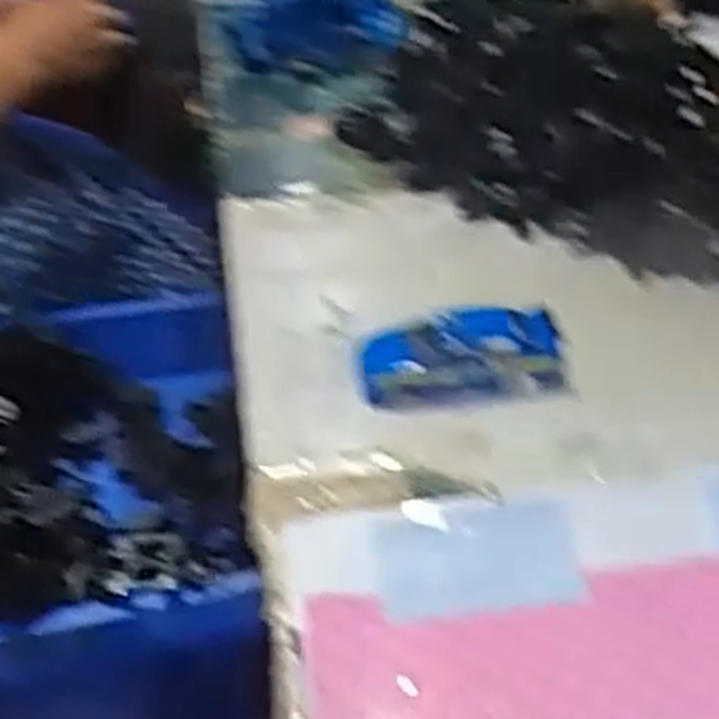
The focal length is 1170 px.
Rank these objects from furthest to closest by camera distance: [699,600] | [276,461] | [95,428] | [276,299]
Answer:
[95,428]
[276,299]
[276,461]
[699,600]

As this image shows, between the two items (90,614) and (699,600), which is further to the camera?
(90,614)

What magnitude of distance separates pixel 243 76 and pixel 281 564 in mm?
641

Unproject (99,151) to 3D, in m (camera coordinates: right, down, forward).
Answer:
(-0.305, -0.247, 1.426)

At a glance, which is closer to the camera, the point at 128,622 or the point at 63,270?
the point at 128,622

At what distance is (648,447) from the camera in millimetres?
703

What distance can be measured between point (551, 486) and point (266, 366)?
0.762ft

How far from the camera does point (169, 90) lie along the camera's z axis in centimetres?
184.2

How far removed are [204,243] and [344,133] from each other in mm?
329

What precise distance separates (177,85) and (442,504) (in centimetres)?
133.9

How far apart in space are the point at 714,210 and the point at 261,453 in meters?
0.416

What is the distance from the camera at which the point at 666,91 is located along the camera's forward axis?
0.947 m

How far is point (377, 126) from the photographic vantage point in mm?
1043

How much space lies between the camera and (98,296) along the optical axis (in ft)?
3.873

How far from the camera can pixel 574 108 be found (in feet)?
3.062

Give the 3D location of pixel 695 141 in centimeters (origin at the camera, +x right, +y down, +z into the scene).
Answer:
(27.1, -17.7, 92.9)

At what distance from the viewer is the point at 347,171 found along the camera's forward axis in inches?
39.06

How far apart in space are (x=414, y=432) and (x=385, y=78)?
1.626 feet

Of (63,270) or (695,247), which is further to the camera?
(63,270)

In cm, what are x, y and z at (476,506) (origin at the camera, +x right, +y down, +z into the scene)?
(6.6, 8.2, 64.9)

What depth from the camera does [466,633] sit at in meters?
0.596

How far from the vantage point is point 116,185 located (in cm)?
135.2

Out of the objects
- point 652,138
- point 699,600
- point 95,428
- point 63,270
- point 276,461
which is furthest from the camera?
point 63,270
